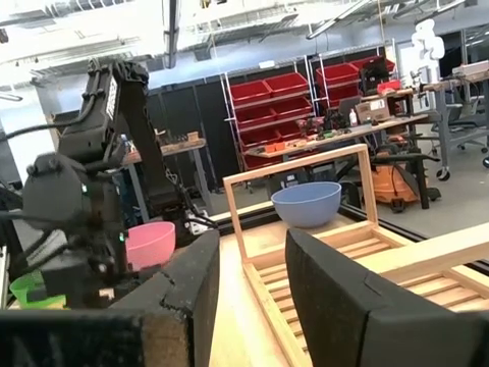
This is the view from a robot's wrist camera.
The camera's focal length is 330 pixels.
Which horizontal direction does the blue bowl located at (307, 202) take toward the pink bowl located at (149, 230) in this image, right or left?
left
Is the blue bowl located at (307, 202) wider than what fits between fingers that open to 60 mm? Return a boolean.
true
